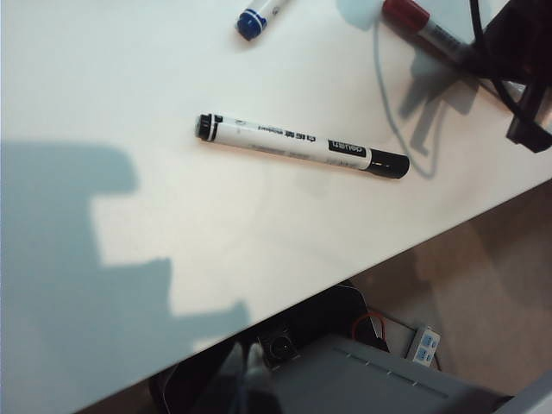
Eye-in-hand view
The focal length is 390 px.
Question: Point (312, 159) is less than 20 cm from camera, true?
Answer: no

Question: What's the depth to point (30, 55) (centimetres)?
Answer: 20.2 cm

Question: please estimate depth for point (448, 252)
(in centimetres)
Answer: 130.9 cm

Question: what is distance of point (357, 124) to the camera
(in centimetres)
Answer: 27.2 cm

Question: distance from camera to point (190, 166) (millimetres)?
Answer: 231 mm

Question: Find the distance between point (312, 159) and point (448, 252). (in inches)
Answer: 47.0 in

